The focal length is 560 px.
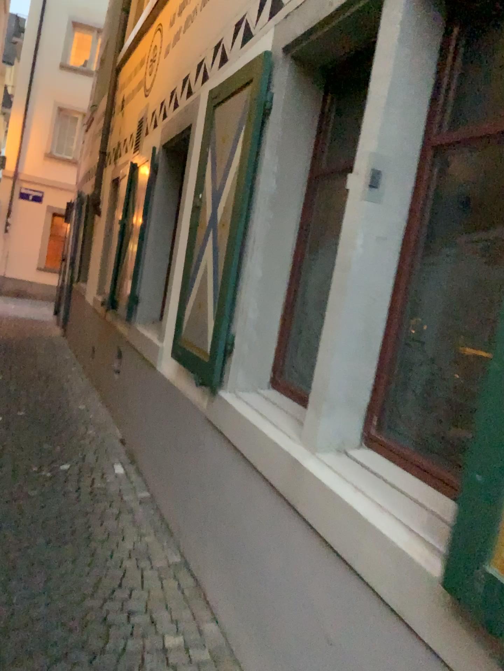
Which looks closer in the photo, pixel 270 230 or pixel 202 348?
pixel 270 230

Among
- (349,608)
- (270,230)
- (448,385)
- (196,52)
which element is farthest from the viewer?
(196,52)

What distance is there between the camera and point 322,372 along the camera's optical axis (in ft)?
5.89

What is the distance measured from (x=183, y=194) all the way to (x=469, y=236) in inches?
91.5

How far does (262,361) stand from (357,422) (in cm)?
80

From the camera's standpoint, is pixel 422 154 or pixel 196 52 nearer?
pixel 422 154

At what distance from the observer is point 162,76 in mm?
4992

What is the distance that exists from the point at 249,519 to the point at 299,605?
0.48 metres

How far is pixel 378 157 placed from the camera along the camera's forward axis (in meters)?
1.70

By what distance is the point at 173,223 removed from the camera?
4.19 metres

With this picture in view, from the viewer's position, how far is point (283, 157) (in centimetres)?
248

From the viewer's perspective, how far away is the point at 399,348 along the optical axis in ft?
6.04

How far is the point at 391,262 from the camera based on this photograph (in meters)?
1.77

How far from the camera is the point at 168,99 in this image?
4.66m

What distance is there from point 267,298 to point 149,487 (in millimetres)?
1653

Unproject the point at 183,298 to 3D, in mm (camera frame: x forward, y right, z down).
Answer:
(3139, -377, -165)

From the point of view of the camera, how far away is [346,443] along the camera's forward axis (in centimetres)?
184

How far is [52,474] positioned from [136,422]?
0.79 meters

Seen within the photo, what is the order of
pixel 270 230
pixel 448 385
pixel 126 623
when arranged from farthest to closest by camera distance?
pixel 270 230, pixel 126 623, pixel 448 385

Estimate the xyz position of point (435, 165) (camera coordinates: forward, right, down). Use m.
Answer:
(1.77, 0.58, -0.51)

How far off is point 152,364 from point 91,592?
1.82 metres

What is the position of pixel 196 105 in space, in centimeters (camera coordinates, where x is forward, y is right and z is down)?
(356, -34, -142)

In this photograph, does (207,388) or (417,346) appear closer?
(417,346)
